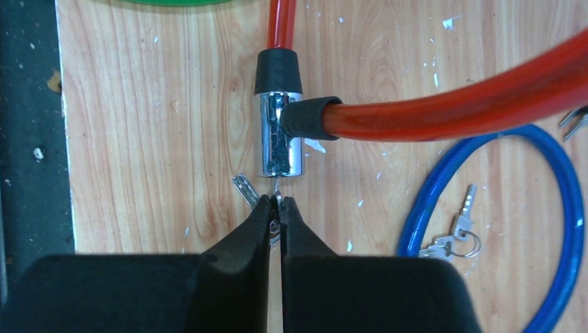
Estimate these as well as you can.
The photo places the spot at pixel x=483, y=304 at a depth of 0.22 m.
Of the spot at pixel x=450, y=133 and the spot at pixel x=49, y=23, the one sitting further away is the spot at pixel x=49, y=23.
The distance between the camera and the spot at pixel x=309, y=171 comes out to 0.17 m.
In this image, the depth of the spot at pixel x=329, y=28 is roughly 0.17 m.
Comparing the spot at pixel x=229, y=49 and the spot at pixel x=391, y=109, the more distant object is the spot at pixel x=229, y=49.
Measured point to point, the spot at pixel x=391, y=109 and the spot at pixel x=329, y=28 are 0.11 m apart.
